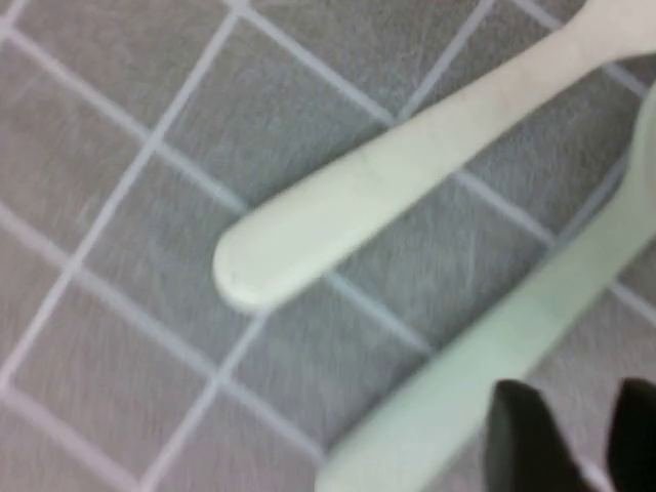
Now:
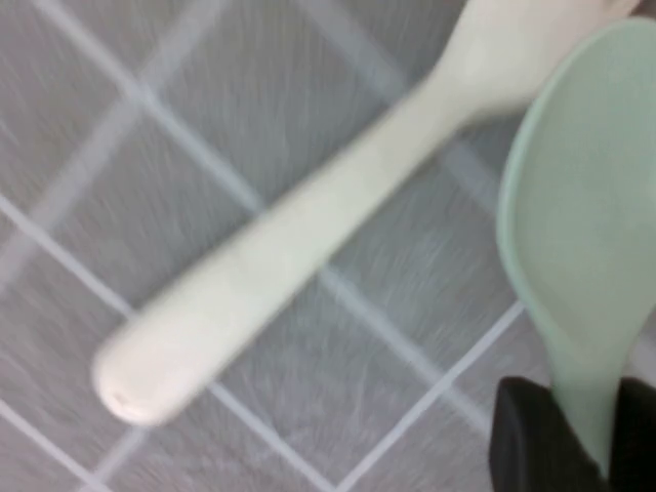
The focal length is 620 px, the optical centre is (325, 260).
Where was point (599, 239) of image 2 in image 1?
out of view
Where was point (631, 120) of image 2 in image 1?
out of view
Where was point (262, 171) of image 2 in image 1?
[354, 65]
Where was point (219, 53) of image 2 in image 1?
out of view
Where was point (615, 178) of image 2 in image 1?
out of view
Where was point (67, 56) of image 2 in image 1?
out of view
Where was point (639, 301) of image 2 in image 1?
out of view
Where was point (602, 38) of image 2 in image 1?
out of view
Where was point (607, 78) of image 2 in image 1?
out of view
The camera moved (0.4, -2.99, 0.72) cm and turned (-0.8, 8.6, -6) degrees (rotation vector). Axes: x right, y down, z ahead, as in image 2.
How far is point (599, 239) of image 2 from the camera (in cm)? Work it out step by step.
Same point in image 1: out of view, so can't triangulate
Depth ≈ 12.0 cm
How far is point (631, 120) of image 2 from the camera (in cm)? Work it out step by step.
Same point in image 1: out of view, so can't triangulate
Depth ≈ 11.6 cm
